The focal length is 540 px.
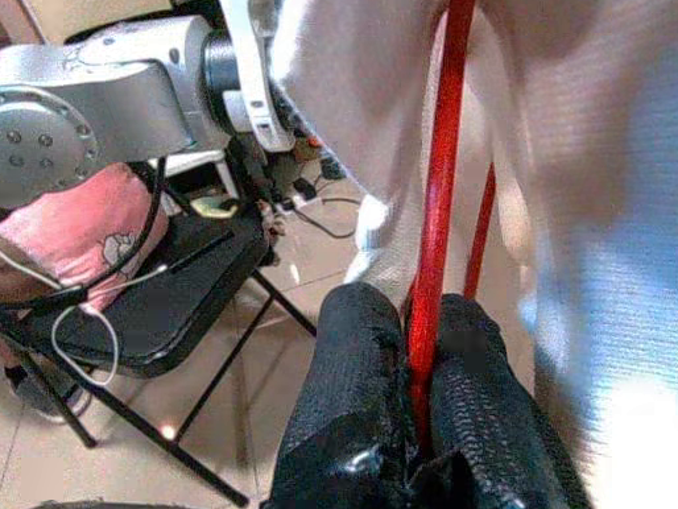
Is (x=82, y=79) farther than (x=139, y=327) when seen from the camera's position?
No

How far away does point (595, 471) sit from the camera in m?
0.09

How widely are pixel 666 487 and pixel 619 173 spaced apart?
0.165 ft

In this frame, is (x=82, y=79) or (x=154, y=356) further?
(x=154, y=356)

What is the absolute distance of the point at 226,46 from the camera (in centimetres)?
25.8

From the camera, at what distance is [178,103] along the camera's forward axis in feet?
0.89

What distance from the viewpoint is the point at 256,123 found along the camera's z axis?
0.858ft

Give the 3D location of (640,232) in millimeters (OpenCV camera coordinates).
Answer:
(46, -3, 79)

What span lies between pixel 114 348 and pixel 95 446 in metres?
0.34

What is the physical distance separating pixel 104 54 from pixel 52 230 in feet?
2.29

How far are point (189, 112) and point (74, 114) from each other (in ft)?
0.17

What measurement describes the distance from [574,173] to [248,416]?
100.2 centimetres

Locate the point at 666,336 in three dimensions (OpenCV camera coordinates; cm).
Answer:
(4.9, 1.2, 7.8)

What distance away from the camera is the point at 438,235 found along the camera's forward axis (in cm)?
7.2

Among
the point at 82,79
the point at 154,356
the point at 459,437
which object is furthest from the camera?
the point at 154,356

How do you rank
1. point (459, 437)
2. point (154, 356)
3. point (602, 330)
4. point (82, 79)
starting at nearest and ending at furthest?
point (459, 437) < point (602, 330) < point (82, 79) < point (154, 356)

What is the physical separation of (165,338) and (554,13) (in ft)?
2.77

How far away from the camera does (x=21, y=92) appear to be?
252 mm

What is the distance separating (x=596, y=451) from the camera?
3.44 inches

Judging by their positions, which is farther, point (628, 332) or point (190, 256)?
point (190, 256)

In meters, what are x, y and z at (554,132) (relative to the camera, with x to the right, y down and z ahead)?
(0.037, -0.021, 0.091)

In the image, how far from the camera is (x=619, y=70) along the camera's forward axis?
74mm

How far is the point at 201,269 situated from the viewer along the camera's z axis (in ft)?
3.02
